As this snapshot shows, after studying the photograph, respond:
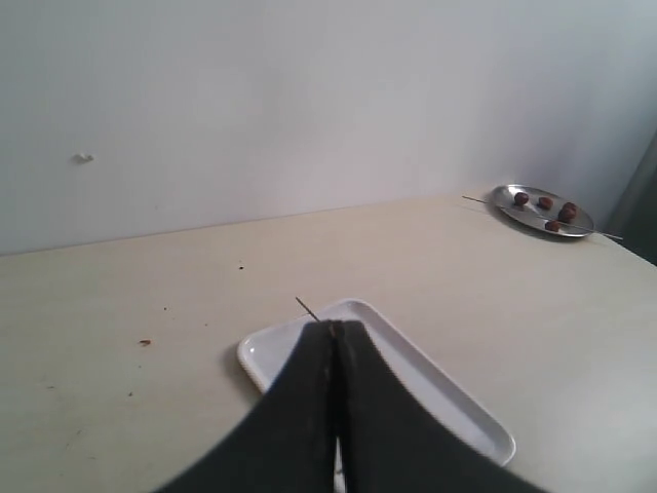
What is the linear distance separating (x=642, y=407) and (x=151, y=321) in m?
0.57

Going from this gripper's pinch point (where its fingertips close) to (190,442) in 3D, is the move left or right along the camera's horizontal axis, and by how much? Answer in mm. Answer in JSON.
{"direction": "left", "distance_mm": 123}

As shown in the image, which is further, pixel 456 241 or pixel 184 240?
pixel 456 241

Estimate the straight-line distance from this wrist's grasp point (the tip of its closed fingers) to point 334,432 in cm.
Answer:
2.3

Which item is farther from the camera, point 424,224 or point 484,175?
point 484,175

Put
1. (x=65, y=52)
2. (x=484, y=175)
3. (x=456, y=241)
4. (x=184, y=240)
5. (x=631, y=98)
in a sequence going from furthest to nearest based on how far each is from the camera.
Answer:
(x=631, y=98) → (x=484, y=175) → (x=456, y=241) → (x=184, y=240) → (x=65, y=52)

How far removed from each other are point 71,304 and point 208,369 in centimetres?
18.0

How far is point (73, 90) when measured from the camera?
0.56 m

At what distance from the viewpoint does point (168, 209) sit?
0.70 meters

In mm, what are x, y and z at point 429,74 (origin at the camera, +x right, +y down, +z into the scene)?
(163, -236, 805)

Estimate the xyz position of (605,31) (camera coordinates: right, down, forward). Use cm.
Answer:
(52.0, -35.9, 95.4)

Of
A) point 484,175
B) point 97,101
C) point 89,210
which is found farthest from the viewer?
point 484,175

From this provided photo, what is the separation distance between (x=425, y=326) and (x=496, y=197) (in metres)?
0.48

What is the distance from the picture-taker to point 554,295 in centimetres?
76.3

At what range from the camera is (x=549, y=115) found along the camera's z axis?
102.3 cm

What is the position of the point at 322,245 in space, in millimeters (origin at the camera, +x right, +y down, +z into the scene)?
(-6, 34, 765)

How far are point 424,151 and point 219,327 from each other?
0.50 m

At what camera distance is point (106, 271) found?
62.6 centimetres

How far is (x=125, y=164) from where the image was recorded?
63.6 centimetres

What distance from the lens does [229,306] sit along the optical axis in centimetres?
61.2

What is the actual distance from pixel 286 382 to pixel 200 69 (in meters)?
0.59

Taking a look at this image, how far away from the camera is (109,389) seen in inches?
19.03

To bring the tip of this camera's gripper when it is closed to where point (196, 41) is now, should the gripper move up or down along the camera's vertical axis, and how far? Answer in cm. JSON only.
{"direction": "up", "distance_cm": 24.4}

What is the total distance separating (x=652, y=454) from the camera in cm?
53.5

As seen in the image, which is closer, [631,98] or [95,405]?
[95,405]

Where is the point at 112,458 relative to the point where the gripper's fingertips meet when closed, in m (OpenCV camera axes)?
(-0.181, 0.165, 0.308)
